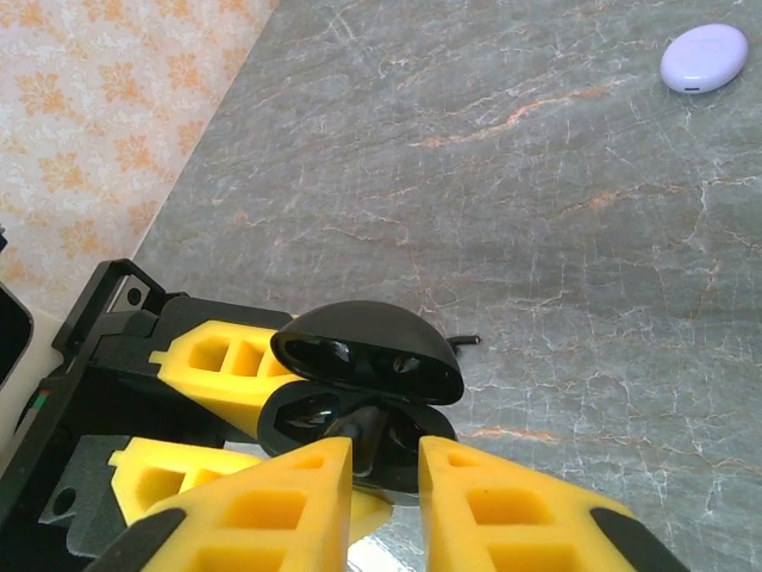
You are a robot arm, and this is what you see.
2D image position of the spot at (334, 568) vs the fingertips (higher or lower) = lower
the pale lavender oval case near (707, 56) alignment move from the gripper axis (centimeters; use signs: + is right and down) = (21.6, -7.3)
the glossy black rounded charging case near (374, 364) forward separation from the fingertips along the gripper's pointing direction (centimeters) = 2.2
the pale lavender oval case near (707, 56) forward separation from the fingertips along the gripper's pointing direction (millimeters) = 277
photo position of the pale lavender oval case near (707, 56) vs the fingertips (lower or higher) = higher
